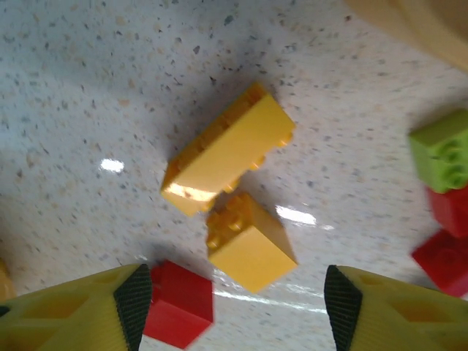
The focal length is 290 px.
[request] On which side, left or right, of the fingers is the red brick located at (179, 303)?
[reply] left
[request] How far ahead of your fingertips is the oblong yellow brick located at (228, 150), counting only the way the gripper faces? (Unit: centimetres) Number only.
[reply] 4.3
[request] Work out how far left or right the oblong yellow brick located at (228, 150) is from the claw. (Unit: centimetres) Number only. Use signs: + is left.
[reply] +0.4
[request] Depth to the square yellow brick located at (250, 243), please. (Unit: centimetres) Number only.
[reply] 14.2
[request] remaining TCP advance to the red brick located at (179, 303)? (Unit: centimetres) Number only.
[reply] 4.4
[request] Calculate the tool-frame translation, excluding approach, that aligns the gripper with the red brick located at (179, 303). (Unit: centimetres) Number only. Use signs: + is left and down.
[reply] +3.3, +6.7
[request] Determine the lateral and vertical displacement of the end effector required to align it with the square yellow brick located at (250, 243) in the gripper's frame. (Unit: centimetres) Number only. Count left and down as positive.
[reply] -0.6, +2.2
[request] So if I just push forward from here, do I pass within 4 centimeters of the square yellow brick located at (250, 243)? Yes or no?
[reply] yes
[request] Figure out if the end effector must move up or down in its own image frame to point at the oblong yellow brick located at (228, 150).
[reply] up
